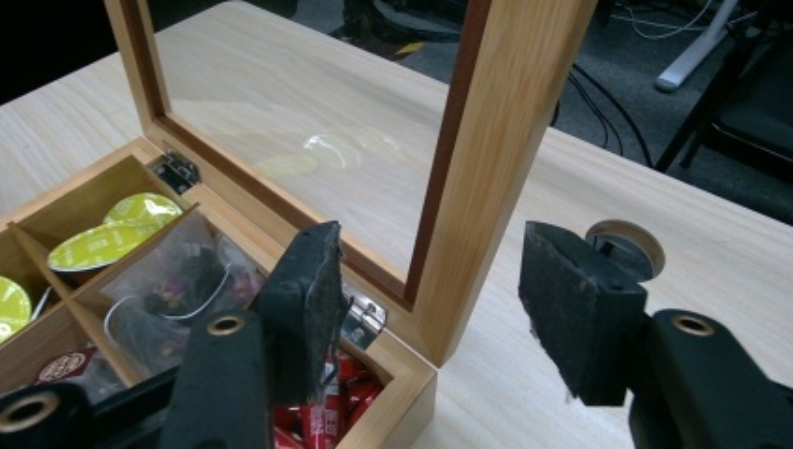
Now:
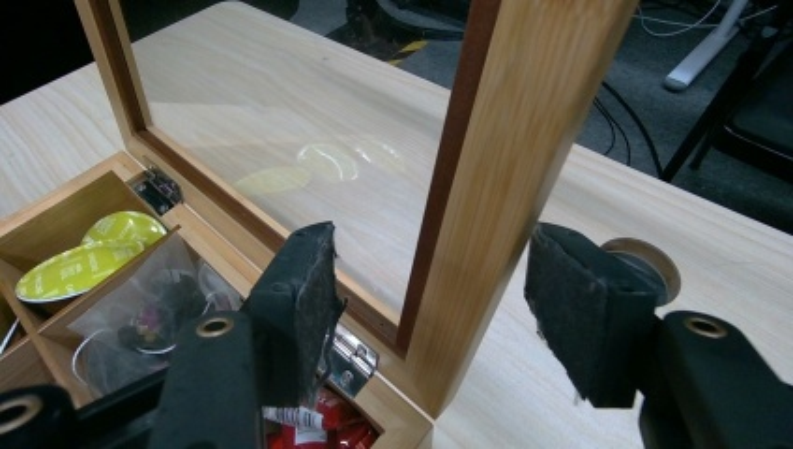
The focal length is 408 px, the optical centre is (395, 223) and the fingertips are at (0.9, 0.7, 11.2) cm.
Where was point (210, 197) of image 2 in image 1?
[229, 175]
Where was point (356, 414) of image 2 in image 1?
[366, 367]
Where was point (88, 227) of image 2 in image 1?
[109, 207]
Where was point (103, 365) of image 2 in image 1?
[132, 328]
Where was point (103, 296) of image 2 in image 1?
[129, 266]
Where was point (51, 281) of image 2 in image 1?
[80, 254]
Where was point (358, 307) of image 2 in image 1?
[369, 269]
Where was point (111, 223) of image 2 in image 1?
[130, 204]
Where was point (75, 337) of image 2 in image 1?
[105, 303]
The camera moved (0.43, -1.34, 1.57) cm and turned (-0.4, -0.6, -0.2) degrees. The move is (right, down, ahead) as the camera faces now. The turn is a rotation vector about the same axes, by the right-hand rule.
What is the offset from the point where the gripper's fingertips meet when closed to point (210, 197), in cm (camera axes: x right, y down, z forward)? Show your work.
Match in image 1: (229, 175)
Lens distortion: small
With the camera's turn undone = (229, 175) rotated by (0.4, 0.6, 0.2) degrees = (234, 172)
Parallax in y = 172 − 197 = -25 px
Pixels from centre = 172 − 223 = -51 px
Depth = (focal length × move down − pixels from centre × move ahead) / parallax = (408 × (-1.34) − (-51) × 1.57) / (-25) = (-546.72 − (-80.07)) / (-25) = -466.65 / (-25) = 18.7 cm
Right of the camera = (x − centre x) × depth / focal length = (210 − 395) × 18.7 / 408 = -8.5 cm
Down from the camera = (y − centre y) × depth / focal length = (197 − 223) × 18.7 / 408 = -1.2 cm
From the fingertips = (right, down, depth) − fingertips = (-8.5, -1.2, 18.7) − (0.9, 0.7, 11.2) = (-9.4, -1.9, 7.5) cm
Would closing now pinch that exact spot? no
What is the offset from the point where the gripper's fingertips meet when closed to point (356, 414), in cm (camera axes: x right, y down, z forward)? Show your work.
Match in image 1: (366, 367)
Lens distortion: small
With the camera's turn undone = (366, 367) rotated by (0.4, 0.6, 0.2) degrees = (370, 364)
Parallax in y = 364 − 414 = -50 px
Pixels from centre = 364 − 223 = 141 px
Depth = (focal length × move down − pixels from centre × move ahead) / parallax = (408 × (-1.34) − 141 × 1.57) / (-50) = (-546.72 − 221.37) / (-50) = -768.09 / (-50) = 15.4 cm
Right of the camera = (x − centre x) × depth / focal length = (356 − 395) × 15.4 / 408 = -1.5 cm
Down from the camera = (y − centre y) × depth / focal length = (414 − 223) × 15.4 / 408 = 7.2 cm
From the fingertips = (right, down, depth) − fingertips = (-1.5, 7.2, 15.4) − (0.9, 0.7, 11.2) = (-2.4, 6.5, 4.2) cm
Would closing now pinch that exact spot? no
